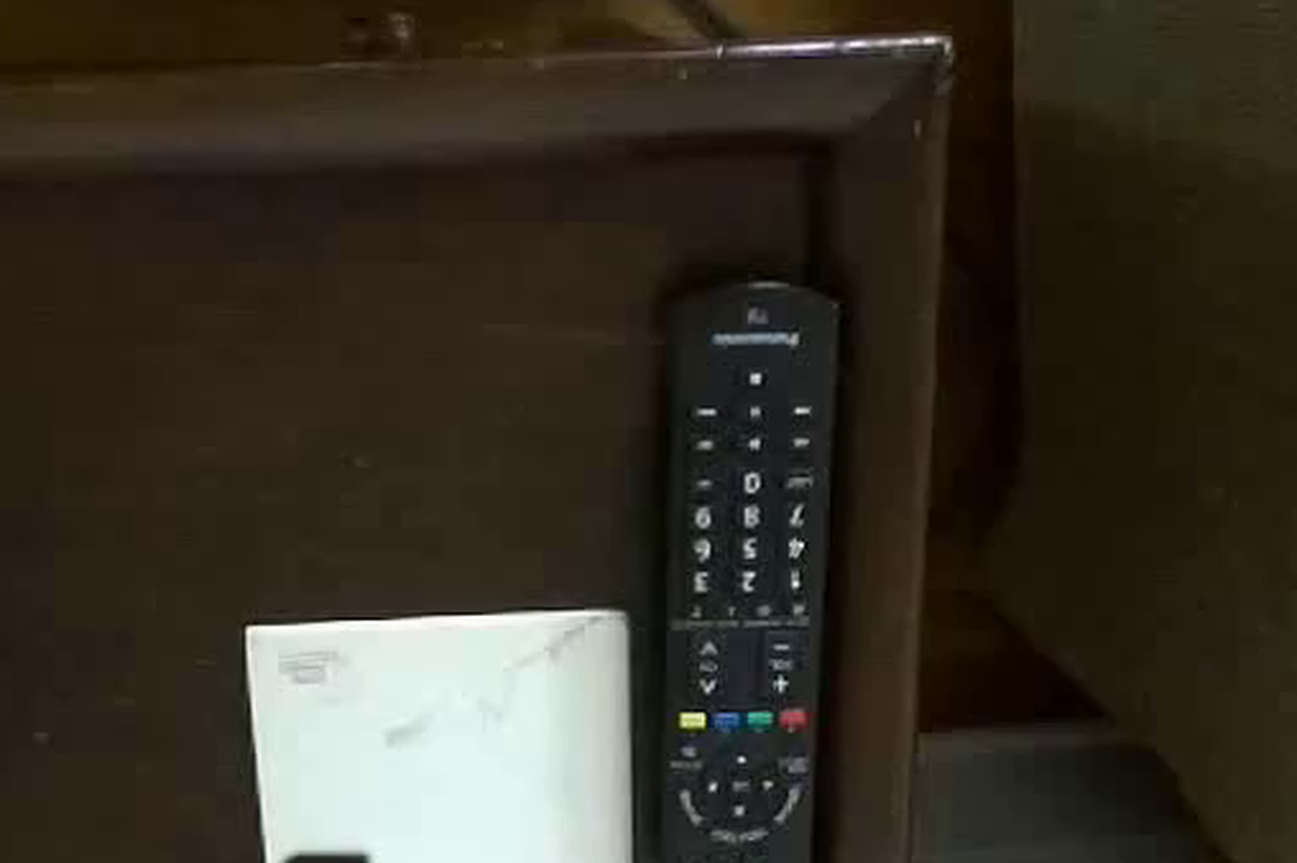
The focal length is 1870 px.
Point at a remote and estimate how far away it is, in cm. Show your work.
Location: (746, 338)
Opposite edges: (667, 595), (822, 598)
Size in pixels = √((822 − 667)² + (598 − 595)²) = 155 px
True size ≈ 4.9 cm
Distance = focal length × true size / size in pixels = 1870 × 4.9 / 155 = 59.1 cm
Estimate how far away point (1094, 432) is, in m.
1.073
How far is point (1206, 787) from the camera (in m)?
0.955
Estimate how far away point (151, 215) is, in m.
0.552
